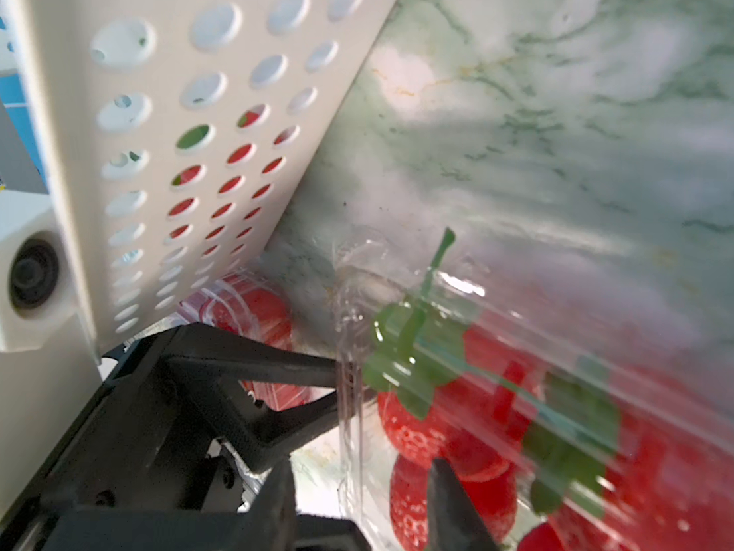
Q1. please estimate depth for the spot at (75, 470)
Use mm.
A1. approx. 134 millimeters

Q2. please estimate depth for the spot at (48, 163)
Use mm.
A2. approx. 72 millimeters

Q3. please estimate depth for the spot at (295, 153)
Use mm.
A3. approx. 138 millimeters

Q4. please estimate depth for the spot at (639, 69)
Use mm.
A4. approx. 79 millimeters

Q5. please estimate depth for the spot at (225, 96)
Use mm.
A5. approx. 88 millimeters

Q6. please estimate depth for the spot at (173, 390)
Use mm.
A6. approx. 172 millimeters

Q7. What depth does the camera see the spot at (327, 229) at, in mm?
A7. approx. 159 millimeters

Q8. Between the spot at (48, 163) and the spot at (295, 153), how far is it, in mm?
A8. approx. 76 millimeters

